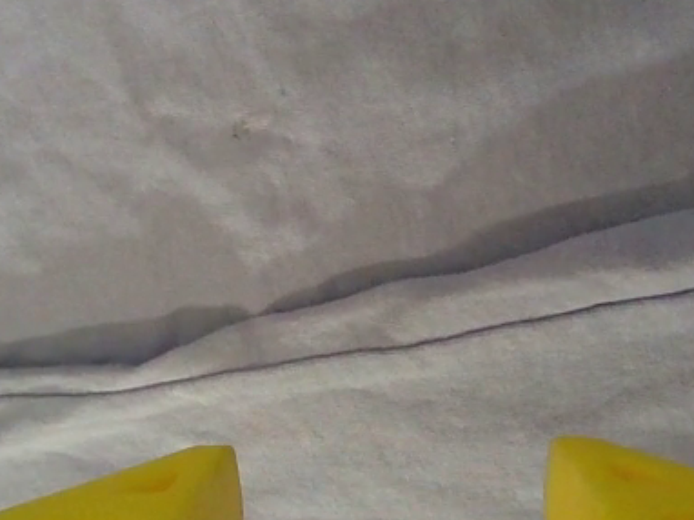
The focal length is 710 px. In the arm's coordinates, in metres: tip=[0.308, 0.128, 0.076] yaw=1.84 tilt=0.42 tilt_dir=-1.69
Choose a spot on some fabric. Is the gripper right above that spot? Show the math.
Fabric: pixel (184, 55)
Going straight down, the gripper lands at: (505, 296)
Offset right in the image ~ -0.074 m
Offset up in the image ~ 0.049 m
Image right, in the arm's axes = (cos(yaw), sin(yaw)) = (cos(1.84), sin(1.84)) = (-0.266, 0.964)
Image up, in the arm's axes = (-sin(yaw), cos(yaw)) = (-0.964, -0.266)
Move = offset right * image right + offset up * image up = -0.074 * (-0.266, 0.964) + 0.049 * (-0.964, -0.266) = (-0.028, -0.084) m
New position = tip + move = (0.308, 0.128) + (-0.028, -0.084) = (0.280, 0.044) m
Length of the move = sqrt((-0.028)**2 + (-0.084)**2) = 0.089 m
Lined up (within 0.02 m)? 0.089 >= 0.02, so no
